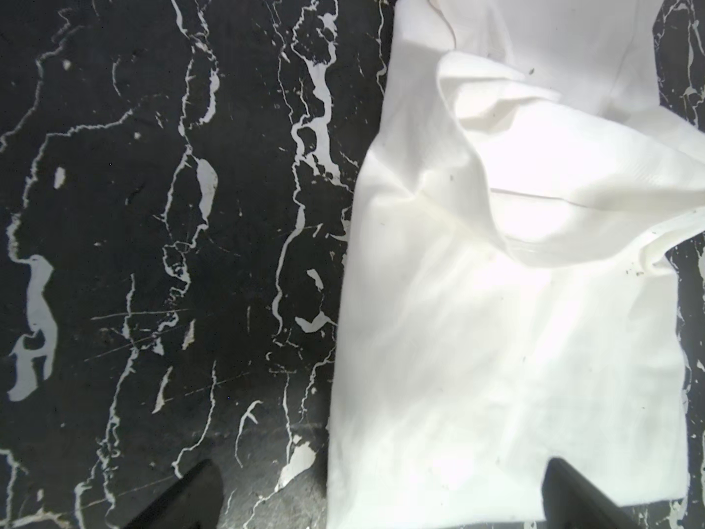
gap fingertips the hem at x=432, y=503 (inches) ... 3.3
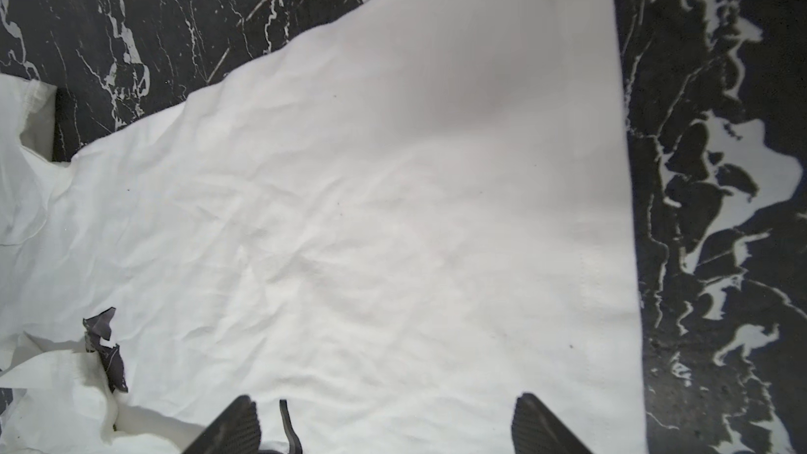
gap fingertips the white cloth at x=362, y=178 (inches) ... 4.5
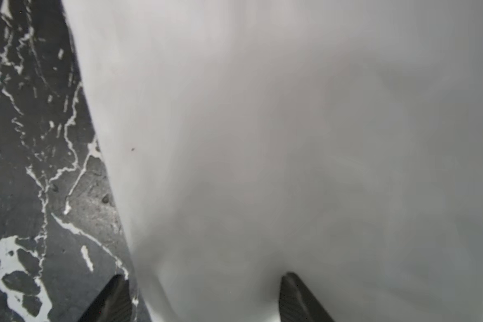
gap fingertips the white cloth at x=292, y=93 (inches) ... 2.6
